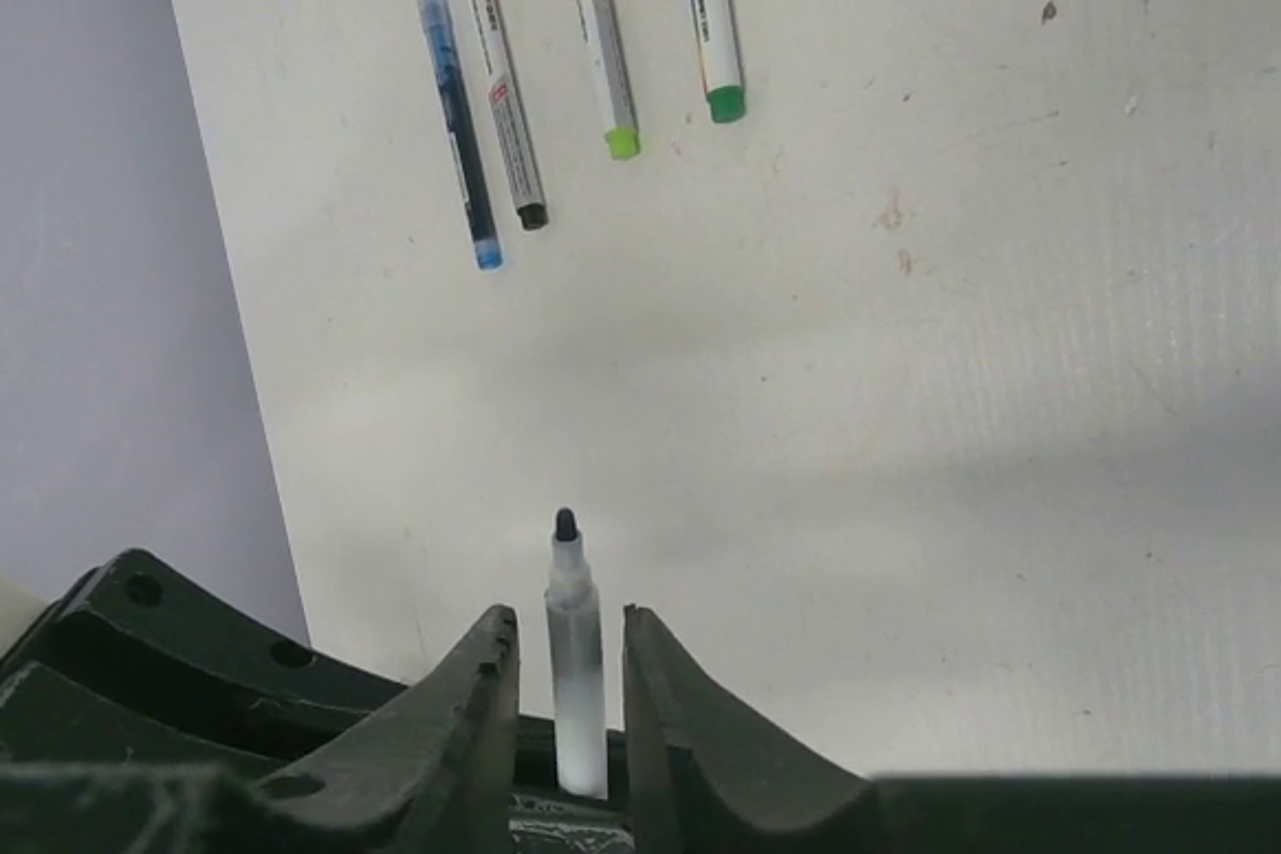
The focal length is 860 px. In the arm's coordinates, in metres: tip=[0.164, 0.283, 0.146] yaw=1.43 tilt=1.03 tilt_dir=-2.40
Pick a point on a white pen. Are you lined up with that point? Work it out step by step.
White pen: at (608, 56)
Going straight down, the gripper lands at: (571, 631)
Gap right in the picture ≈ -0.137 m (measured parallel to the ground, though from here the point appears right of the landing spot)
Gap up in the picture ≈ 0.127 m
Picture right, in the arm's axes = (cos(yaw), sin(yaw)) = (cos(1.43), sin(1.43)) = (0.140, 0.990)
Picture up, in the arm's axes = (-sin(yaw), cos(yaw)) = (-0.990, 0.140)
Move = gap right · picture right + gap up · picture up = -0.137 · (0.140, 0.990) + 0.127 · (-0.990, 0.140) = (-0.145, -0.118) m
Target = tip + move = (0.164, 0.283) + (-0.145, -0.118) = (0.019, 0.165) m
Length of the move = √((-0.145)² + (-0.118)²) = 0.187 m
Lined up (within 0.02 m)? 0.187 ≥ 0.02, so no
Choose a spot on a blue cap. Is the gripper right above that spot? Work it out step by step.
Blue cap: at (485, 249)
Going straight down, the gripper lands at: (571, 631)
Gap right in the picture ≈ -0.219 m
Gap up in the picture ≈ 0.066 m
Picture right, in the arm's axes = (cos(yaw), sin(yaw)) = (cos(1.43), sin(1.43)) = (0.140, 0.990)
Picture up, in the arm's axes = (-sin(yaw), cos(yaw)) = (-0.990, 0.140)
Move = gap right · picture right + gap up · picture up = -0.219 · (0.140, 0.990) + 0.066 · (-0.990, 0.140) = (-0.096, -0.208) m
Target = tip + move = (0.164, 0.283) + (-0.096, -0.208) = (0.068, 0.075) m
Length of the move = √((-0.096)² + (-0.208)²) = 0.229 m
Lined up (within 0.02 m)? 0.229 ≥ 0.02, so no
